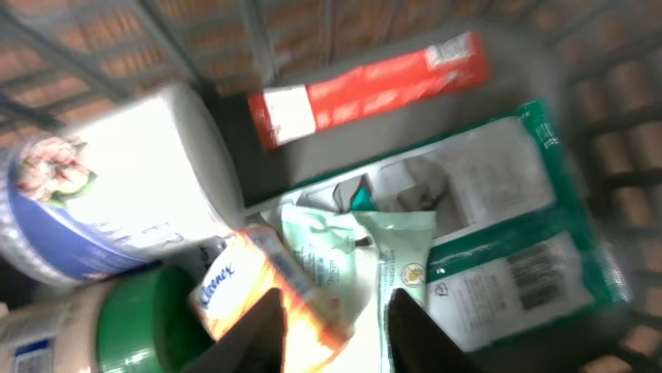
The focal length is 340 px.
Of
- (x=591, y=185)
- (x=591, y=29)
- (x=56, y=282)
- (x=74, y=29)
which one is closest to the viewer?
(x=74, y=29)

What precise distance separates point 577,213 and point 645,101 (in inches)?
2.87

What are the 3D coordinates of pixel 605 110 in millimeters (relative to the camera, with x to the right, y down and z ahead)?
(165, -46, 202)

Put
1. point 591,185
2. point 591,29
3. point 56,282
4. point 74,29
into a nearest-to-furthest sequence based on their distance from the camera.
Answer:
point 74,29 < point 56,282 < point 591,29 < point 591,185

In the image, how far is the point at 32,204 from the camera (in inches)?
5.12

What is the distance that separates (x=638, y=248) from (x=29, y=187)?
32.4 centimetres

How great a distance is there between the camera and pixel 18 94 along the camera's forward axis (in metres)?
0.132

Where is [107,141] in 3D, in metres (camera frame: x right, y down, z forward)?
(-0.091, -0.018, 0.135)

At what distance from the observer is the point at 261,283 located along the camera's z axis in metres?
0.148

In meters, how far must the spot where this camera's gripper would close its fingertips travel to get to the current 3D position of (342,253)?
0.085

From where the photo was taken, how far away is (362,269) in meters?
0.178

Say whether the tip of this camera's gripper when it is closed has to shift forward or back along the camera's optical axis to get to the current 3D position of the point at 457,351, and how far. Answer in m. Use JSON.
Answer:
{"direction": "back", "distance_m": 0.035}

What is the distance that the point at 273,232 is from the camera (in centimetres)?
16.3

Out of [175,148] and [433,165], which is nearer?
[175,148]

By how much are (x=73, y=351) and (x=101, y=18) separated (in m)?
0.131

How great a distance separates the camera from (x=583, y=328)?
0.210 meters

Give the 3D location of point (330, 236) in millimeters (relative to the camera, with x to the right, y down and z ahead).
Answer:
(-1, 27, 183)

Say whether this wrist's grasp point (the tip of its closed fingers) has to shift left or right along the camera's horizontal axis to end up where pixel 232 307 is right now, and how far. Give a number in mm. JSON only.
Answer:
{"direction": "left", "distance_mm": 44}

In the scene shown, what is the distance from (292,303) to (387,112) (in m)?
0.132

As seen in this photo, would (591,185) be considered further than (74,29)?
Yes

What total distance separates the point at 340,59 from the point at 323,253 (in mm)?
117

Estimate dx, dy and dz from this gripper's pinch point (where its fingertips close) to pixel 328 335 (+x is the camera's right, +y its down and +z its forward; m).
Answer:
(-0.001, 0.030, 0.050)

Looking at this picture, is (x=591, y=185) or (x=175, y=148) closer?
(x=175, y=148)

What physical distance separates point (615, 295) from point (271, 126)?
242mm

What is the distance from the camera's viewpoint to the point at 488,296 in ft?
0.671

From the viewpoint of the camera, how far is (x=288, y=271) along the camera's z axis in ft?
0.495

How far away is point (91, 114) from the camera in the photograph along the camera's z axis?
0.152 meters
